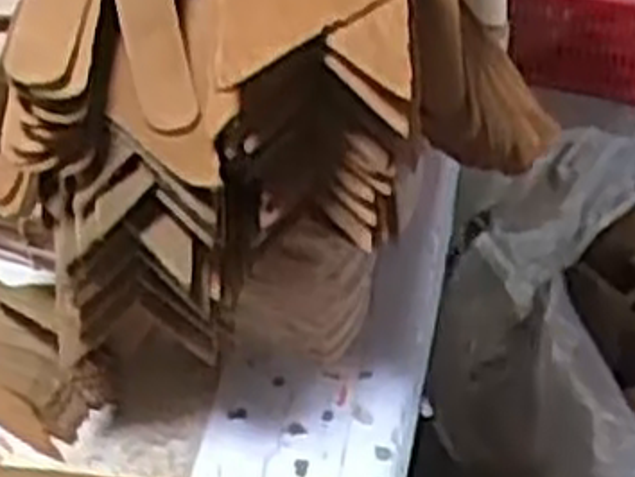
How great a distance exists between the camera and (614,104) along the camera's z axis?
204.9 centimetres

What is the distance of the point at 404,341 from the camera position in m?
0.495

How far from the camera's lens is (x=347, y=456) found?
1.434 ft

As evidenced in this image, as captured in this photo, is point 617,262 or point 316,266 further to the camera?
point 617,262

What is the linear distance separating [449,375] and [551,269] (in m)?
0.091

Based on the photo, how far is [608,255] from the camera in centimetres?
81.0

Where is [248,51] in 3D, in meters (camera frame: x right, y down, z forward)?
(-0.019, -0.051, 0.359)

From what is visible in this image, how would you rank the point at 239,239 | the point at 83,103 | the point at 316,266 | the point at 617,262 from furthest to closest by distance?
the point at 617,262
the point at 316,266
the point at 239,239
the point at 83,103

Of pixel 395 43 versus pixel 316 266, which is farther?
pixel 316 266

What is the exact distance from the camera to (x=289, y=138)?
0.392 metres

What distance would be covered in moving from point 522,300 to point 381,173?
1.076 feet

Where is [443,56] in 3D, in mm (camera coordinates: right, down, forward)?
(42, -60, 438)

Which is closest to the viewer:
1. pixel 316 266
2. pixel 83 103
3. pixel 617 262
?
pixel 83 103

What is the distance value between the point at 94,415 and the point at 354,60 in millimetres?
159

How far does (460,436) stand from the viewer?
670mm

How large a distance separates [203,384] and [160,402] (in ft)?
0.052

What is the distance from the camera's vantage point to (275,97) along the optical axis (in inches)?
14.87

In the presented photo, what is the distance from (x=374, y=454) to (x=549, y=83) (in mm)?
1686

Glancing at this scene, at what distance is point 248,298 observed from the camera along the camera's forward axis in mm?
460

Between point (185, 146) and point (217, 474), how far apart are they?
116mm

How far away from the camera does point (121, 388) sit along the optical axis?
0.453 m

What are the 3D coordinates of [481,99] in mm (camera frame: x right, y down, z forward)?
(56, -48, 454)

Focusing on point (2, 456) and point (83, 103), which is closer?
point (83, 103)
